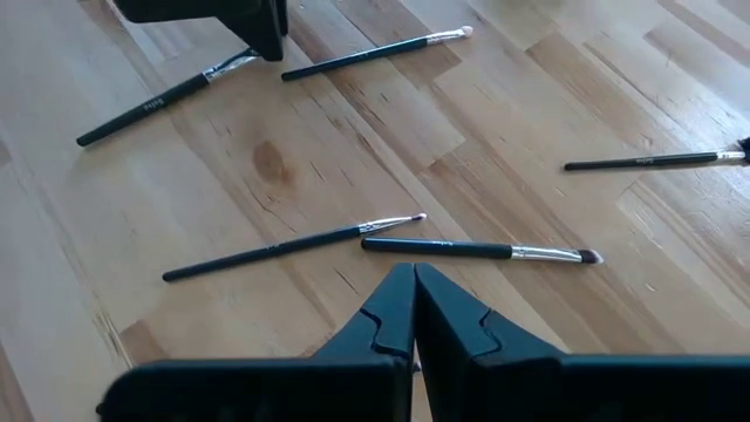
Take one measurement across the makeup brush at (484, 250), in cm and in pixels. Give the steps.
Physical span ≈ 13.7 cm
Edges: (361, 242), (602, 258)
Span in pixels = √((602 - 361)² + (258 - 242)²) = 242 px
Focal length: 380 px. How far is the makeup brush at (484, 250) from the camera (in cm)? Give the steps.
Depth = focal length × physical span / span in pixels = 380 × 13.7 / 242 = 21.5 cm
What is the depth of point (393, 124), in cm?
24.5
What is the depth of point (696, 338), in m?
0.205
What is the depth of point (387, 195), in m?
0.225
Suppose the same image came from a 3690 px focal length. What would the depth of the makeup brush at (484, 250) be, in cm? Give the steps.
Depth = focal length × physical span / span in pixels = 3690 × 13.7 / 242 = 208.9 cm
